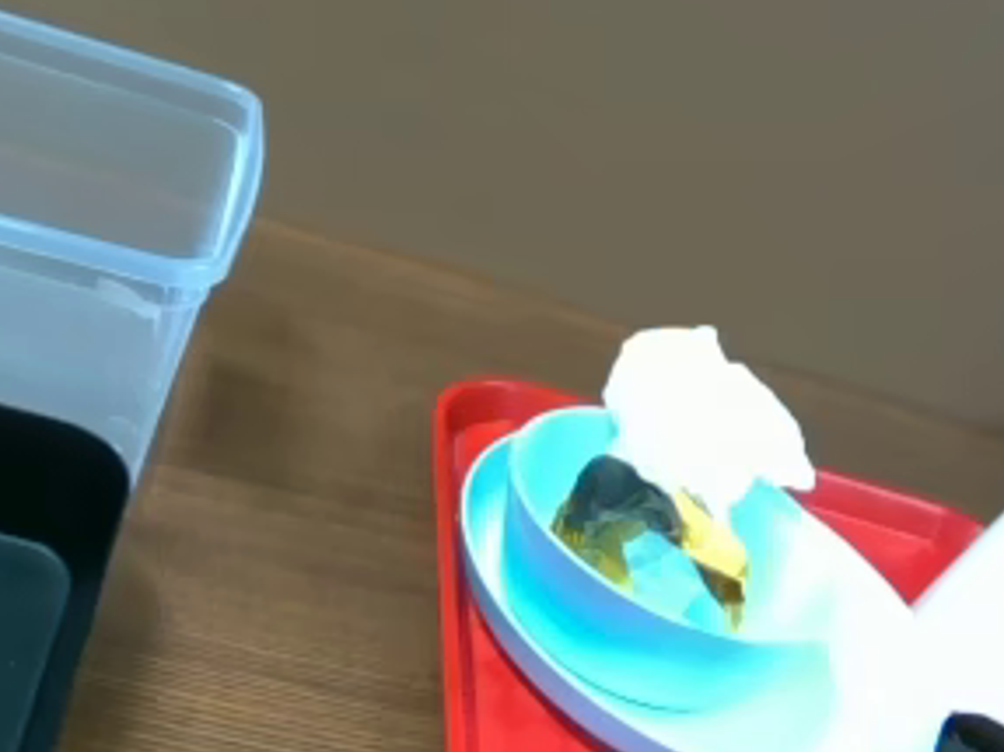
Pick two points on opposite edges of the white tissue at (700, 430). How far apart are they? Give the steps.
Actual size: about 6.7 cm
Edge pixels: (624, 348), (749, 484)
Size in pixels = sqrt((749 - 624)^2 + (484 - 348)^2) = 185 px
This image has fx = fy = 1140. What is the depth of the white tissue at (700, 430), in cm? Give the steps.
Depth = focal length * actual size / size in pixels = 1140 * 6.7 / 185 = 41.3 cm
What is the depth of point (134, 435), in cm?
36.4
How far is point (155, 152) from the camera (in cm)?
47.8
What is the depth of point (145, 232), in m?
0.49
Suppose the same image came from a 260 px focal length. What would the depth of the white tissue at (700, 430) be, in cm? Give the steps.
Depth = focal length * actual size / size in pixels = 260 * 6.7 / 185 = 9.4 cm
